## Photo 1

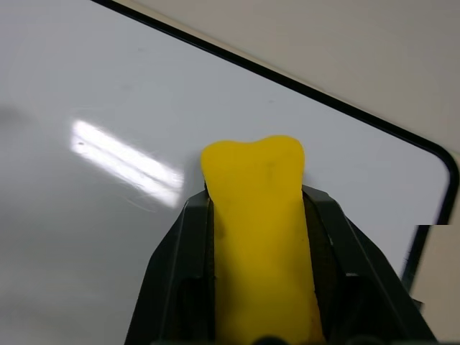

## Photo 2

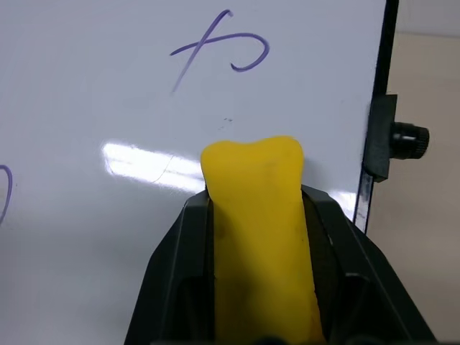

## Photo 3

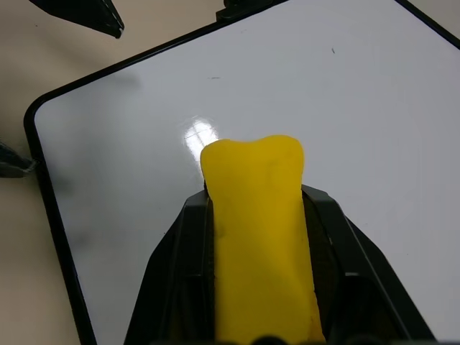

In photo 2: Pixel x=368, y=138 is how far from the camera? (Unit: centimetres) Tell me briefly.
Pixel x=368, y=138 lies at roughly 11.3 cm from the camera.
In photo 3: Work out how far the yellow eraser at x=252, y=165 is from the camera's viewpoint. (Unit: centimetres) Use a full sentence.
The z-distance from the camera to the yellow eraser at x=252, y=165 is 9.3 cm.
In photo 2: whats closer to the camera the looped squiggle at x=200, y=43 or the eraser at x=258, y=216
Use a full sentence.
Between the eraser at x=258, y=216 and the looped squiggle at x=200, y=43, the nearer to the camera turns out to be the eraser.
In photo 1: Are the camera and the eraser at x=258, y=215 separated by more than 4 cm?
Yep.
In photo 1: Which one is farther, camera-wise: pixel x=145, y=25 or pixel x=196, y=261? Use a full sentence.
Of pixel x=145, y=25 and pixel x=196, y=261, the more remote from the camera is pixel x=145, y=25.
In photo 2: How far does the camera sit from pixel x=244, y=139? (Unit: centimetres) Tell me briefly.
The camera is separated from pixel x=244, y=139 by 12.2 cm.
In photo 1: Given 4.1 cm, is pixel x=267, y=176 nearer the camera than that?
Nope.
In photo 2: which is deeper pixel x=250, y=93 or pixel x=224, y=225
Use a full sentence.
From the camera's viewpoint, the farther of pixel x=250, y=93 and pixel x=224, y=225 is pixel x=250, y=93.
